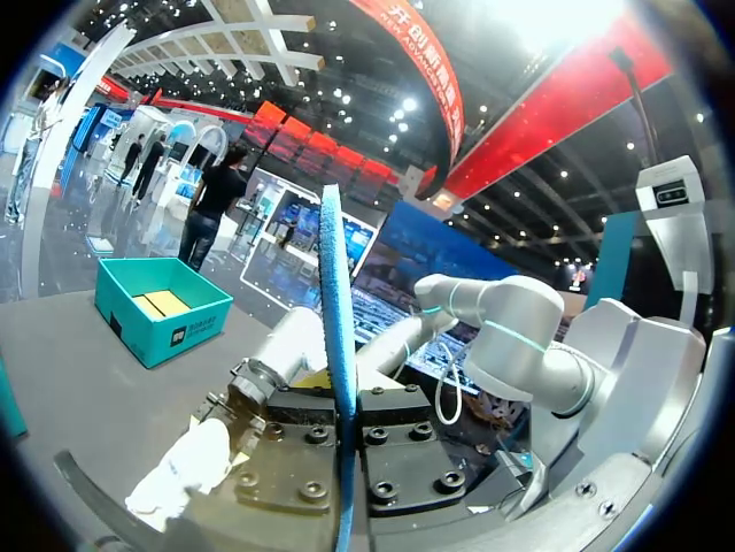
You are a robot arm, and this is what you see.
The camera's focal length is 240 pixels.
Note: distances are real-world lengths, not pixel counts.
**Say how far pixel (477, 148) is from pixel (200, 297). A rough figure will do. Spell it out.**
five hundred ninety-three centimetres

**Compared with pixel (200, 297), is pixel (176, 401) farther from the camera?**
no

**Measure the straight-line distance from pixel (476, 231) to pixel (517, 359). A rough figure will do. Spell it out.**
seven hundred fourteen centimetres

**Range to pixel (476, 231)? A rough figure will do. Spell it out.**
six hundred forty-eight centimetres

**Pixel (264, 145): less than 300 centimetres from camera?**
no

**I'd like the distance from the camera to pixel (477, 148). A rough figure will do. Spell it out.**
four hundred sixty-two centimetres

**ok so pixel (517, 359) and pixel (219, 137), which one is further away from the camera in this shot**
pixel (219, 137)

